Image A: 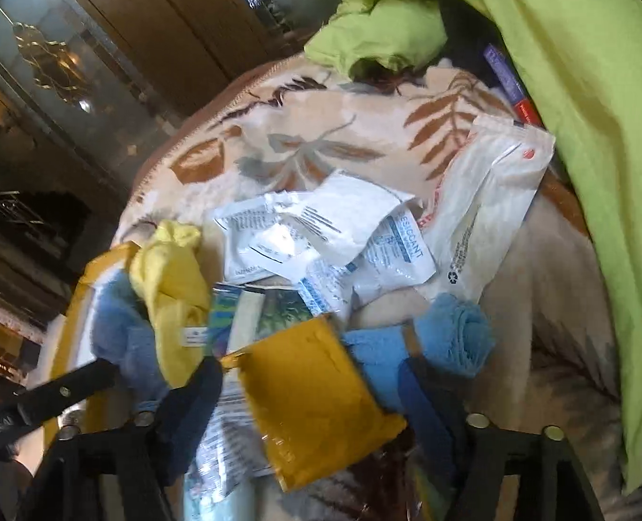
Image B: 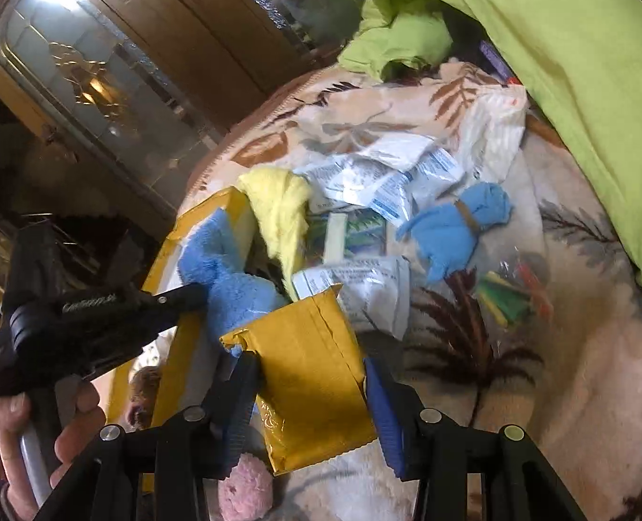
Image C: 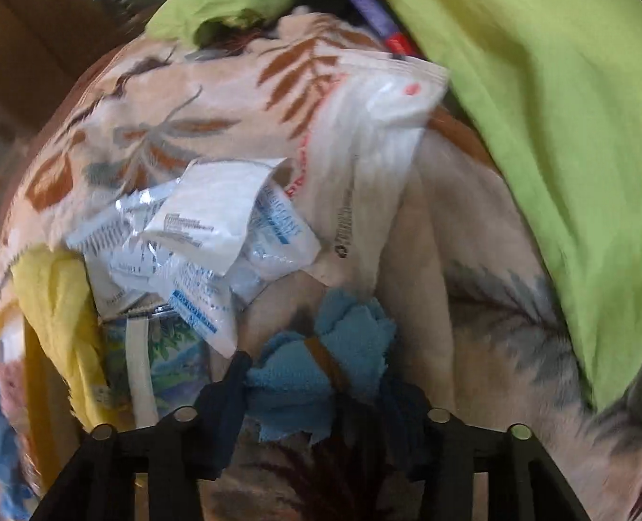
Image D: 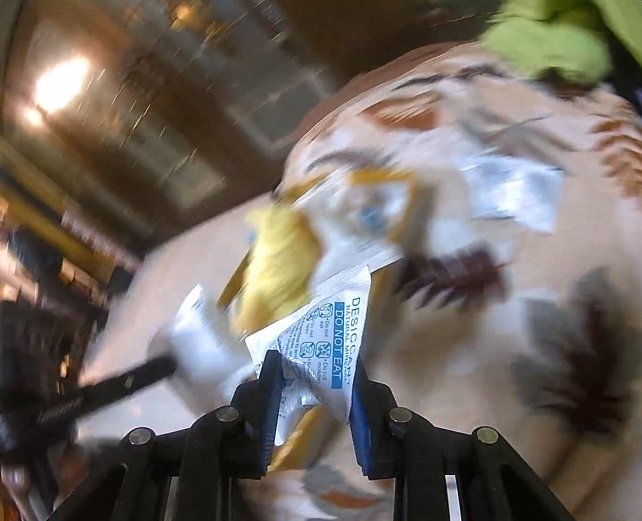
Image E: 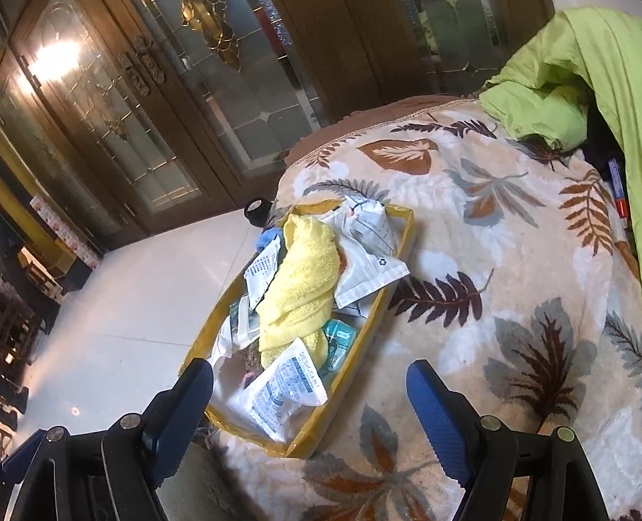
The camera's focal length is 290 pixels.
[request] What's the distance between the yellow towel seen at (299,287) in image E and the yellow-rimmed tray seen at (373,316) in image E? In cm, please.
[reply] approximately 7.2 centimetres
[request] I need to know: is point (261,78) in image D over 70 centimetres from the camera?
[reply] yes
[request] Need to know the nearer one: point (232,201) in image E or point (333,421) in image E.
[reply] point (333,421) in image E
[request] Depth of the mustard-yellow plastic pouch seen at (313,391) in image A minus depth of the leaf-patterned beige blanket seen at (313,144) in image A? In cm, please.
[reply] approximately -15.7 centimetres
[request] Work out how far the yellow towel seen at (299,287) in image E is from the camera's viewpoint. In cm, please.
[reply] approximately 26.2 centimetres
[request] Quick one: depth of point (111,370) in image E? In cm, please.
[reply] approximately 103.9 centimetres
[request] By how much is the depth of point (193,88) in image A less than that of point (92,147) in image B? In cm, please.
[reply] 11.9 centimetres
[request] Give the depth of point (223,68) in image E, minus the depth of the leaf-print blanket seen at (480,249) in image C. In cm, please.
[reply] 80.4 centimetres
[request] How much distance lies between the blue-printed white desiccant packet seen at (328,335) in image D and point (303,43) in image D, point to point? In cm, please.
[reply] approximately 107.5 centimetres
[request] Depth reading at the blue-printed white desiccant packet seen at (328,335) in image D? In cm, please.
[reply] approximately 10.7 centimetres
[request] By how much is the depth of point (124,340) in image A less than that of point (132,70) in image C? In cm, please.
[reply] 9.5 centimetres
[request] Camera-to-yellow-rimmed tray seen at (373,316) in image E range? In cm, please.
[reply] approximately 25.6 centimetres
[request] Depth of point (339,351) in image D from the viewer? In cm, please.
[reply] approximately 10.3 centimetres
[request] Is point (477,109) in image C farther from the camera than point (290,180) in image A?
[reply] no
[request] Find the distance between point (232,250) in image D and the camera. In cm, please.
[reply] approximately 136.3 centimetres
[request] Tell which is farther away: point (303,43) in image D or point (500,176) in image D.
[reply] point (303,43) in image D
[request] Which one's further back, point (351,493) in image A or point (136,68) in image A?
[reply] point (136,68) in image A
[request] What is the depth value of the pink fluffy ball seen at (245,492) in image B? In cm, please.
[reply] approximately 13.5 centimetres
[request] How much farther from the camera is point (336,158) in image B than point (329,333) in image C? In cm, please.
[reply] 19.9 centimetres
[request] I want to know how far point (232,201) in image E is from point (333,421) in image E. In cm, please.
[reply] approximately 141.1 centimetres
